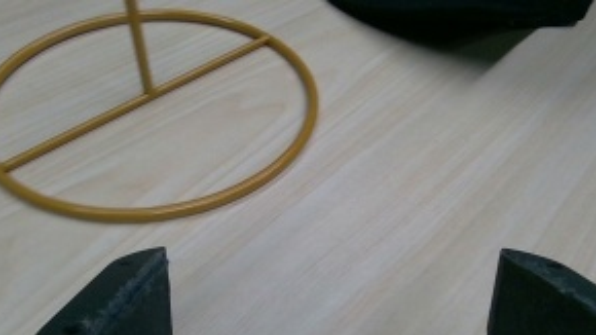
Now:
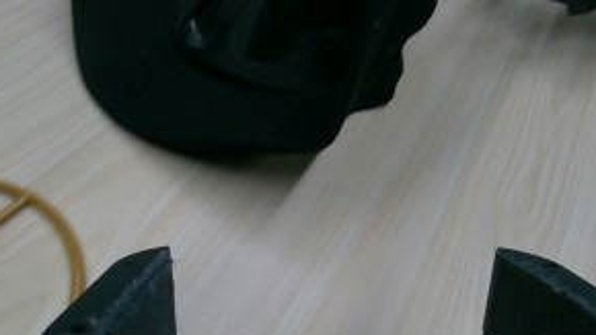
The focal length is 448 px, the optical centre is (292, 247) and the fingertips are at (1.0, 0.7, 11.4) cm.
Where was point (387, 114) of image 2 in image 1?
[578, 28]
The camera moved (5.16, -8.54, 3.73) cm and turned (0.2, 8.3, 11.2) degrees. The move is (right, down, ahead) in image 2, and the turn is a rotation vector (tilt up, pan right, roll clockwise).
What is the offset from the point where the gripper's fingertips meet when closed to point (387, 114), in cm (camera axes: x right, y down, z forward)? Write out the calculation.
Match in image 1: (578, 28)
Lens distortion: small
Corrected for the turn = (578, 28) rotated by (-0.2, -8.3, -11.2) degrees = (451, 3)
Disparity in y = 3 − 114 = -111 px
Pixels from centre = 3 − 247 = -244 px
Depth = (focal length × move down − pixels from centre × move ahead) ÷ disparity = (448 × (-8.54) − (-244) × 3.73) ÷ (-111) = (-3825.92 − (-910.12)) ÷ (-111) = -2915.8 ÷ (-111) = 26.3 cm
Right of the camera = (x − centre x) × depth ÷ focal length = (387 − 292) × 26.3 ÷ 448 = 5.6 cm
Down from the camera = (y − centre y) × depth ÷ focal length = (114 − 247) × 26.3 ÷ 448 = -7.8 cm
From the fingertips = (right, down, depth) − fingertips = (5.6, -7.8, 26.3) − (1.0, 0.7, 11.4) = (4.6, -8.5, 14.9) cm
Between the fingers? no
